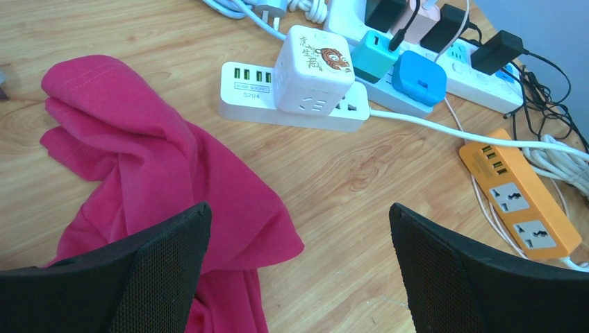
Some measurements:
How much does the wrist need to advance for the fingertips to be even with the pink cloth @ (123, 141) (cm)? Reply in plain English.
Counting only the direction the gripper points, the pink cloth @ (123, 141) is ahead of the jaw tips by 5.7 cm.
Distance from the end of the fingers to the orange power strip @ (540, 228), please. Use cm. Reply in plain English.
Measured at the fingertips, my distance to the orange power strip @ (540, 228) is 32.9 cm.
Does the end effector have to travel left to line up with the pink cloth @ (123, 141)? Write 1 for yes and 0 for no.
1
